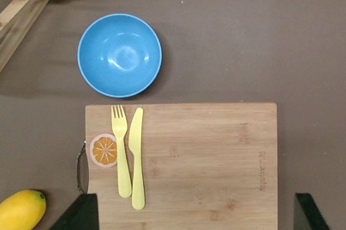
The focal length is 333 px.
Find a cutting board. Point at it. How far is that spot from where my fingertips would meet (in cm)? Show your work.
Where the fingertips would meet: pixel (196, 201), depth: about 16.4 cm
Cutting board: pixel (197, 162), depth: about 57.0 cm
Ahead = object depth - fingertip depth = 57.0 - 16.4 = 40.6 cm
Right of the fingertips: about -2.5 cm
Down from the fingertips: about 8.8 cm
Distance = sqrt(ahead^2 + right^2 + down^2) = sqrt(40.6^2 + (-2.5)^2 + 8.8^2) = 41.6 cm
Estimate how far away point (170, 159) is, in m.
0.569
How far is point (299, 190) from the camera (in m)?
0.585
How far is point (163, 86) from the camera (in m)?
0.584
